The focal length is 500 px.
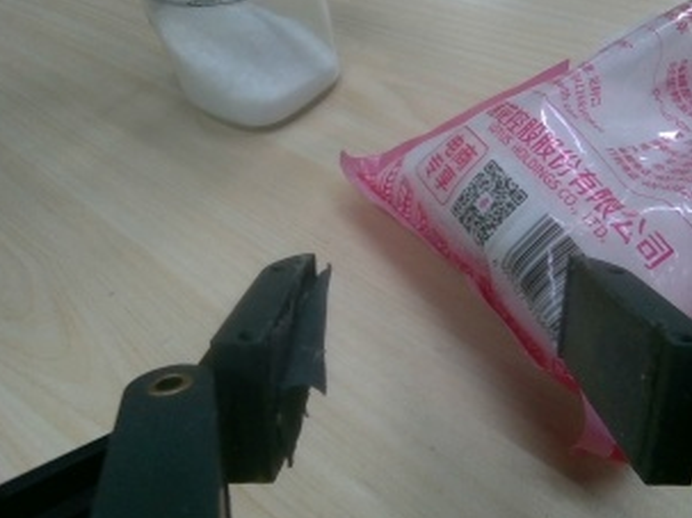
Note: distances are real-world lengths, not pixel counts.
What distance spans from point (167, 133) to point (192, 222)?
2.99 inches

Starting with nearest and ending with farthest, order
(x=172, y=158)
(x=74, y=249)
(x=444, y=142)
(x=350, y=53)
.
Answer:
1. (x=444, y=142)
2. (x=74, y=249)
3. (x=172, y=158)
4. (x=350, y=53)

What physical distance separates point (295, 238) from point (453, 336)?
0.261 ft

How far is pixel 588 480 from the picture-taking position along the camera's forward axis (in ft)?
0.441

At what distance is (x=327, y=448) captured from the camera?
6.06 inches

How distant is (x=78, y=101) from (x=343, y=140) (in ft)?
0.582

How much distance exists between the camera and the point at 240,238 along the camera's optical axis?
0.711 feet

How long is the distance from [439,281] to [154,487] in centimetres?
14.5

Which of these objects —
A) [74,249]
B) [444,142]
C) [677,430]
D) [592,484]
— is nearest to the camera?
[677,430]

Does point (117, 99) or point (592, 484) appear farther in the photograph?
point (117, 99)

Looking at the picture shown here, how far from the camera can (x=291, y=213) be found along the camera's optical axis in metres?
0.221

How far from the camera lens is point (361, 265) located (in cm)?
19.6

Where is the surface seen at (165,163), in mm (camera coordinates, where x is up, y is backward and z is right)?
(49, -260, -90)

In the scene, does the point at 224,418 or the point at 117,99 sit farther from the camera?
the point at 117,99

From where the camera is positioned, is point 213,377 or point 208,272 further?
point 208,272

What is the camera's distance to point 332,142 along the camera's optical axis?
0.813ft

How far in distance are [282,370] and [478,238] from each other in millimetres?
89

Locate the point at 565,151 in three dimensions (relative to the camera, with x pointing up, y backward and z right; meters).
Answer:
(0.031, -0.138, 0.063)

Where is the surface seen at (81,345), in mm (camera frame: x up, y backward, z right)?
(-33, -196, -99)

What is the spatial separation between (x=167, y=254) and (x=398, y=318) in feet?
0.344

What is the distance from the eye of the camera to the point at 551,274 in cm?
12.7

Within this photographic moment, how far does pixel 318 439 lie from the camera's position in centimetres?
15.6

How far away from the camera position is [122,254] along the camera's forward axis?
22.3 cm
